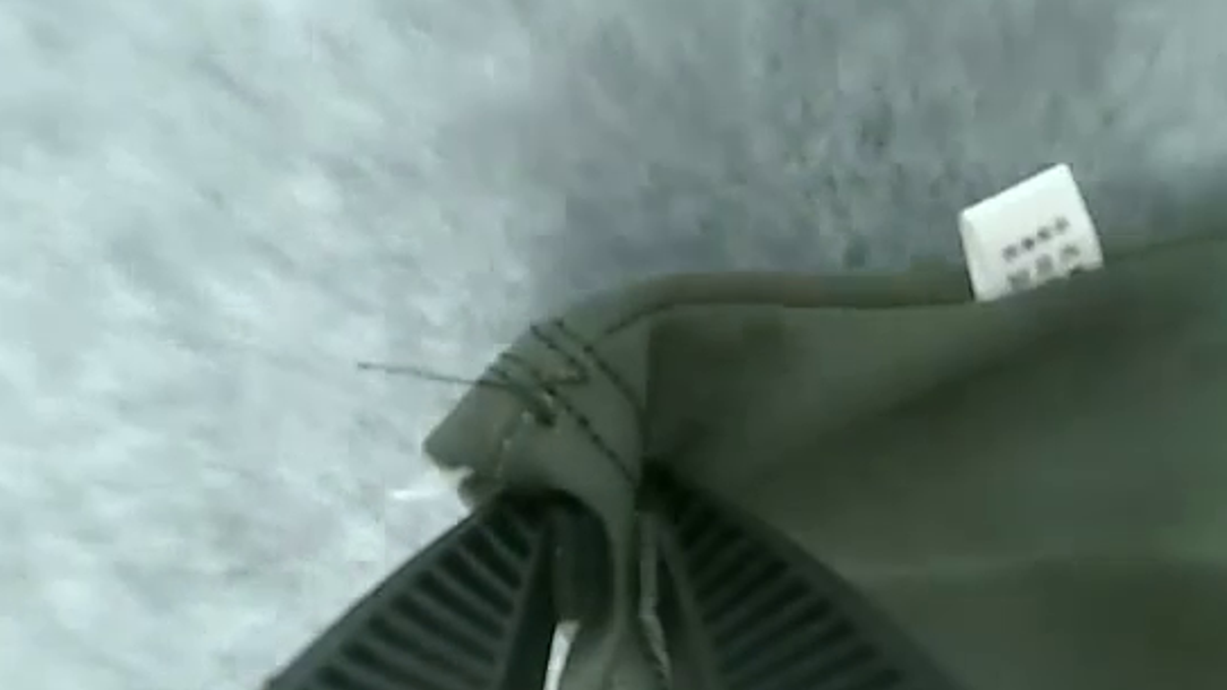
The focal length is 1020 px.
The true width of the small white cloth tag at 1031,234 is 17 millimeters.
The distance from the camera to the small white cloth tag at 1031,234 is 138 millimeters.
